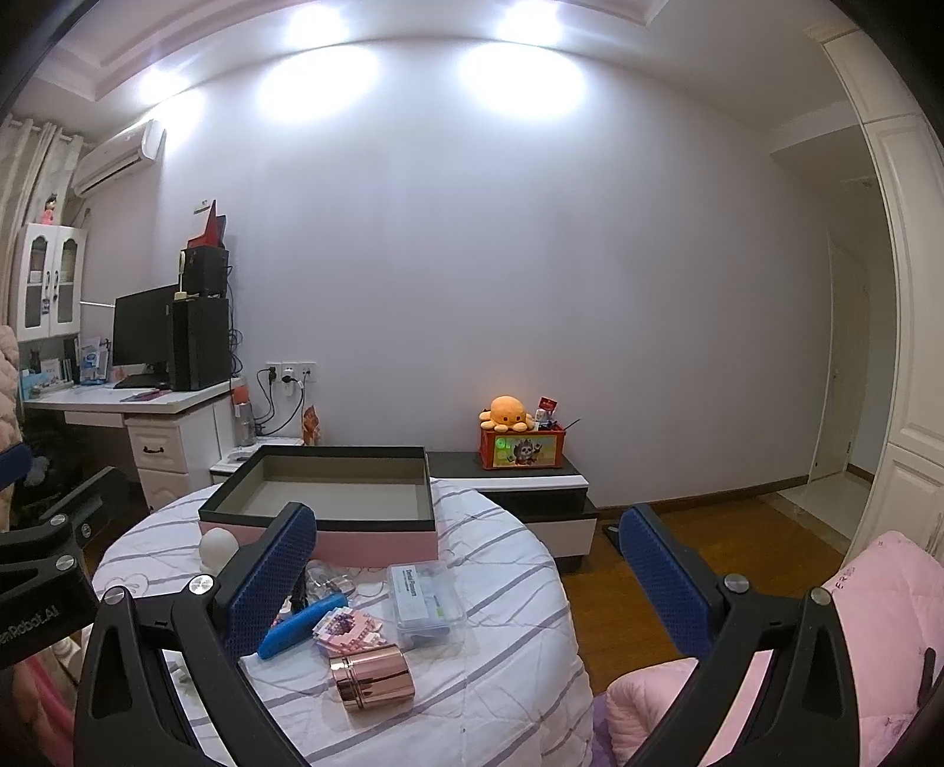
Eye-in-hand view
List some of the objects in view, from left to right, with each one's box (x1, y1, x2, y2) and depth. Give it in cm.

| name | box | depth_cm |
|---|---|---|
| black computer tower | [168, 296, 231, 391] | 115.5 |
| black computer tower | [181, 245, 229, 296] | 111.0 |
| pink and black box | [199, 445, 438, 568] | 48.6 |
| white ball | [199, 528, 239, 576] | 27.4 |
| blue cylindrical object | [257, 594, 348, 660] | 23.6 |
| rose gold metallic cup | [330, 645, 415, 711] | 18.6 |
| clear plastic box | [387, 561, 467, 649] | 26.6 |
| orange octopus plush toy | [479, 396, 535, 433] | 139.2 |
| red toy box | [479, 430, 566, 470] | 141.9 |

